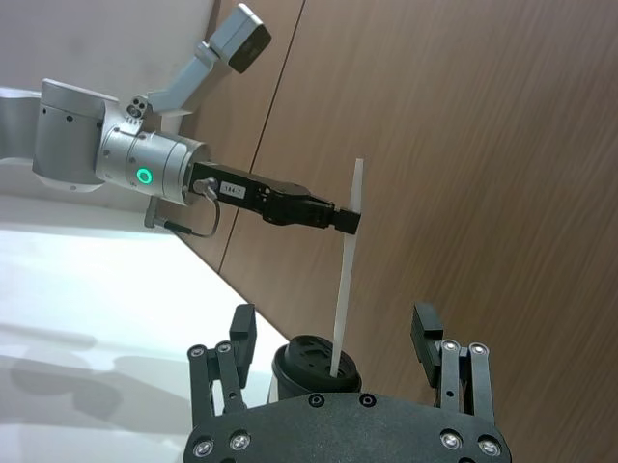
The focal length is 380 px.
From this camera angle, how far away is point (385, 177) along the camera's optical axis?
513mm

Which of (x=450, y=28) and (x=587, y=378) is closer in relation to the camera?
(x=587, y=378)

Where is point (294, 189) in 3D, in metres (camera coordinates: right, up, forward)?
(-0.014, 0.035, 0.313)

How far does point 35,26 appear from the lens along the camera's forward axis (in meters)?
0.735

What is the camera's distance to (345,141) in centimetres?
57.0

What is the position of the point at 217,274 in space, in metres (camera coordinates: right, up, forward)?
(-0.191, -0.088, 0.780)

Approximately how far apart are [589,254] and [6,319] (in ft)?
2.057

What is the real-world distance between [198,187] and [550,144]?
13.39 inches

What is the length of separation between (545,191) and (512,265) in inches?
3.18

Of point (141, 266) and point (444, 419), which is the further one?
point (141, 266)

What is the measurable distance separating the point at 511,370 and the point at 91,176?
1.448 ft

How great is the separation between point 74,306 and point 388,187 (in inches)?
17.85

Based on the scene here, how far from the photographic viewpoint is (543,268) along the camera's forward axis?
36.9 cm

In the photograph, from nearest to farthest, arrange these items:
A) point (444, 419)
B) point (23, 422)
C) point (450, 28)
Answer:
point (444, 419) < point (23, 422) < point (450, 28)

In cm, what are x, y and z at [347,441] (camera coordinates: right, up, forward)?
(1.0, -5.7, 10.3)

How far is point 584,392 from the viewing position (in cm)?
33.8

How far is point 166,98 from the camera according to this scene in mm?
310

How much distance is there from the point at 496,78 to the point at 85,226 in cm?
79.3

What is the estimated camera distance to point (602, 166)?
34.3cm

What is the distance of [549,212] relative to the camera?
0.369 meters

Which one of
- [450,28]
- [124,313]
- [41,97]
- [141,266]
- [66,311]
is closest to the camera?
[41,97]

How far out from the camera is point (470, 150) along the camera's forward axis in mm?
432

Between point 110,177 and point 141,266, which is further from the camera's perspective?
point 141,266
